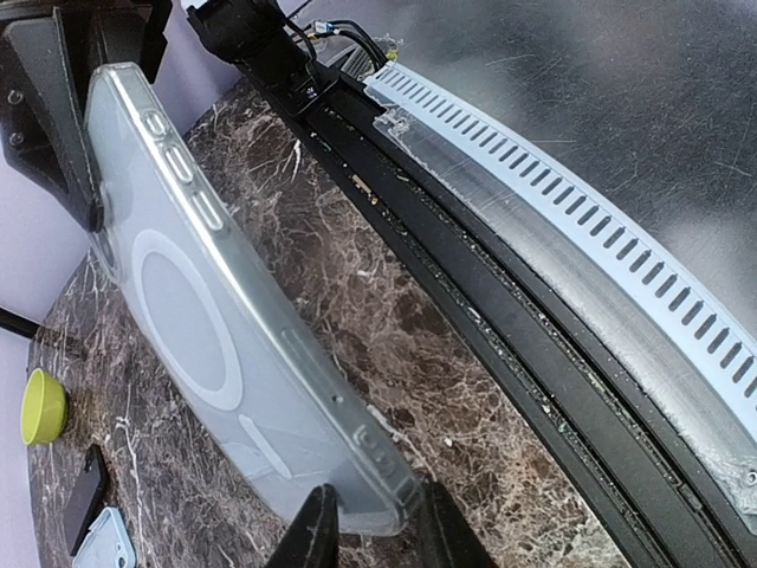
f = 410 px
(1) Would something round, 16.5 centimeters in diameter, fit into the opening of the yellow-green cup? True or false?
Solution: False
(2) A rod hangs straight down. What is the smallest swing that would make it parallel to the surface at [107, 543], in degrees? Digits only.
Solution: 88
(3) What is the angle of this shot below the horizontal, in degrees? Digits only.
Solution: 54
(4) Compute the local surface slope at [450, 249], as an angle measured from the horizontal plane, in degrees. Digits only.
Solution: 2
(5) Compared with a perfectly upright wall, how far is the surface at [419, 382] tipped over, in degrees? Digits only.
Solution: 90
